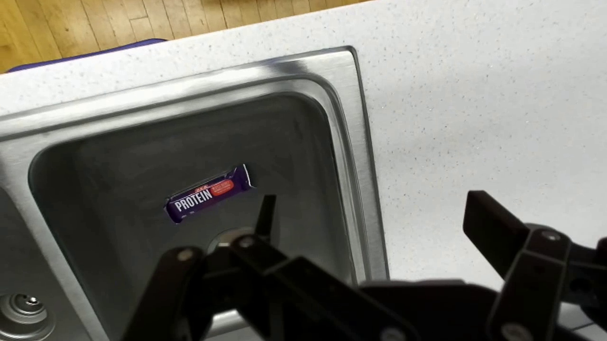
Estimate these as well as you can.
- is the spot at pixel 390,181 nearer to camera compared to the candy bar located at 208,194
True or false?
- true
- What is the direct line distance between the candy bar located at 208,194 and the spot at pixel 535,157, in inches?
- roughly 19.7 in
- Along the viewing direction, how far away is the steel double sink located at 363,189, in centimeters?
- About 47.7 cm.
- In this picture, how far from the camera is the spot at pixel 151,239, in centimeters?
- Somewhere near 57.7 cm.
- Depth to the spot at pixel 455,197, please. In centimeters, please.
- Looks like 51.3 cm.
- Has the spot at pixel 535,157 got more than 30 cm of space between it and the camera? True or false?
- true
